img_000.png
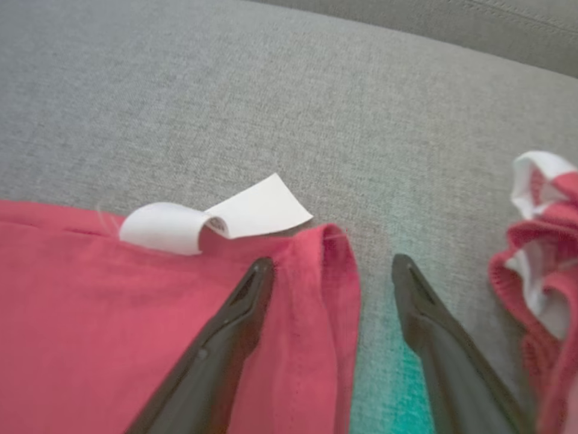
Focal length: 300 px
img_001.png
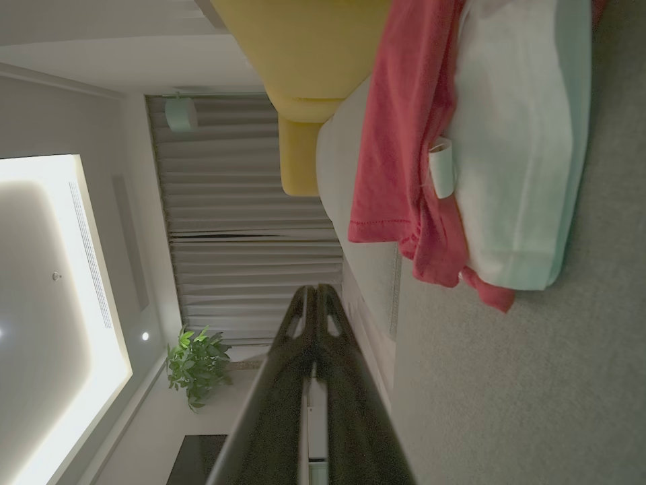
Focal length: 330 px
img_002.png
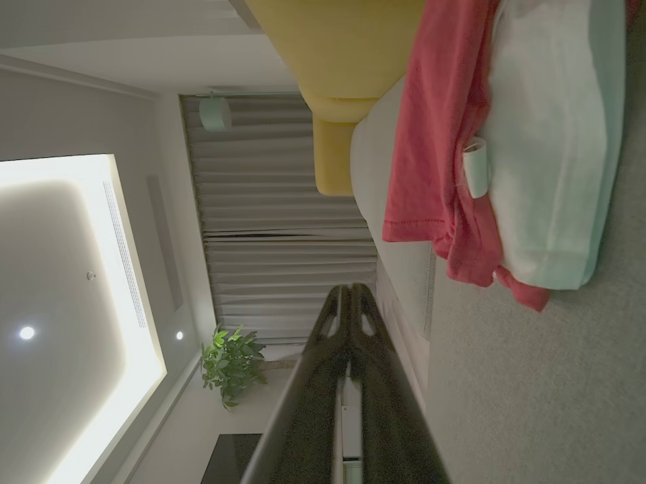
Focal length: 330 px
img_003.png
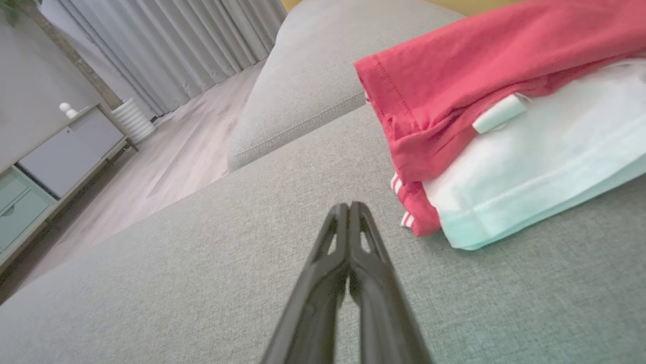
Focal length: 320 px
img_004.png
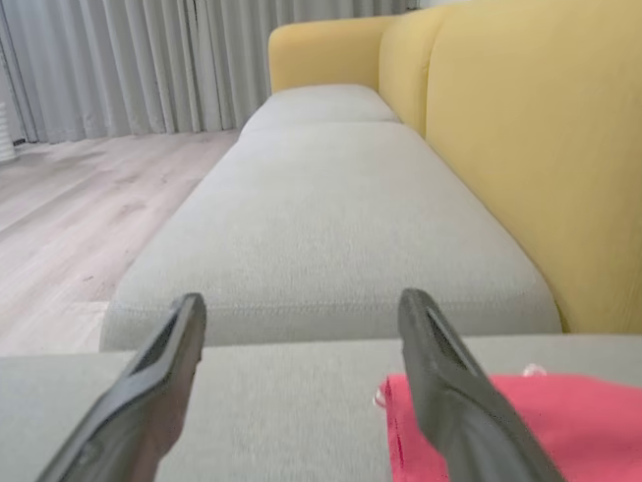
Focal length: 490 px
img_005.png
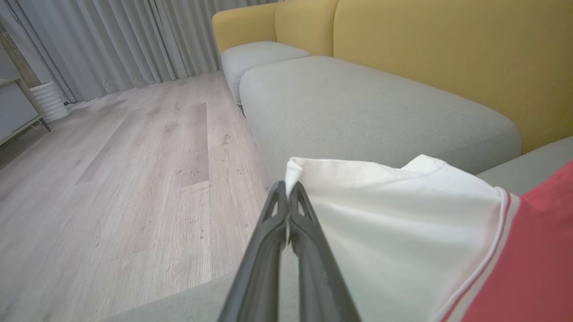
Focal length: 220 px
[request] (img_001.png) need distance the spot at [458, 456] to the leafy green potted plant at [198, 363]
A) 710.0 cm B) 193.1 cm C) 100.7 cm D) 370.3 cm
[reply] D) 370.3 cm
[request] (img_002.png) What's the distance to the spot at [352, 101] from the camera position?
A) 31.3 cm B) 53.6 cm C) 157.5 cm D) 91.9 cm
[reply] C) 157.5 cm
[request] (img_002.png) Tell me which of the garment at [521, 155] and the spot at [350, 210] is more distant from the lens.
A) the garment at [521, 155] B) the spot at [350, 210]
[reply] B) the spot at [350, 210]
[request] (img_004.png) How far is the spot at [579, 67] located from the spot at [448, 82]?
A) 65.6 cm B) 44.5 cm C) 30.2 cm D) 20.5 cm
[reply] A) 65.6 cm
